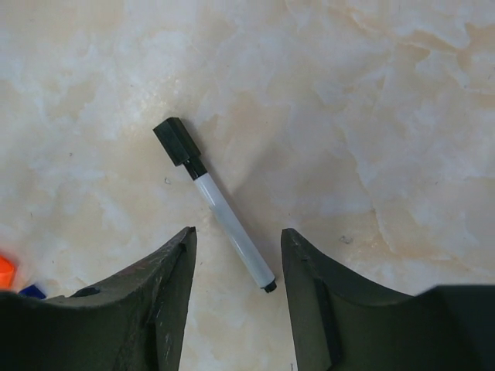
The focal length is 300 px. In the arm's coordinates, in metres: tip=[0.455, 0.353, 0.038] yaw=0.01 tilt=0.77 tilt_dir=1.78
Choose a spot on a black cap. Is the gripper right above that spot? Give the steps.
Black cap: at (182, 151)
Where the gripper would land: (246, 221)
Error right in the image: about -0.030 m
Error up in the image: about 0.038 m
Image right, in the arm's axes = (cos(yaw), sin(yaw)) = (cos(0.01), sin(0.01)) = (1.000, 0.010)
Image up, in the arm's axes = (-sin(yaw), cos(yaw)) = (-0.010, 1.000)
Move = error right * image right + error up * image up = -0.030 * (1.000, 0.010) + 0.038 * (-0.010, 1.000) = (-0.030, 0.038) m
Goal = tip + move = (0.455, 0.353) + (-0.030, 0.038) = (0.425, 0.391) m
Length of the move = sqrt((-0.030)^2 + 0.038^2) = 0.048 m
Lined up (within 0.02 m)? 0.048 >= 0.02, so no
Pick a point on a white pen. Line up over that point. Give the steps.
White pen: at (171, 131)
Where the gripper would land: (246, 221)
Error right in the image: about -0.036 m
Error up in the image: about 0.047 m
Image right, in the arm's axes = (cos(yaw), sin(yaw)) = (cos(0.01), sin(0.01)) = (1.000, 0.010)
Image up, in the arm's axes = (-sin(yaw), cos(yaw)) = (-0.010, 1.000)
Move = error right * image right + error up * image up = -0.036 * (1.000, 0.010) + 0.047 * (-0.010, 1.000) = (-0.036, 0.047) m
Goal = tip + move = (0.455, 0.353) + (-0.036, 0.047) = (0.419, 0.400) m
Length of the move = sqrt((-0.036)^2 + 0.047^2) = 0.059 m
Already lined up (within 0.02 m)? 0.059 >= 0.02, so no
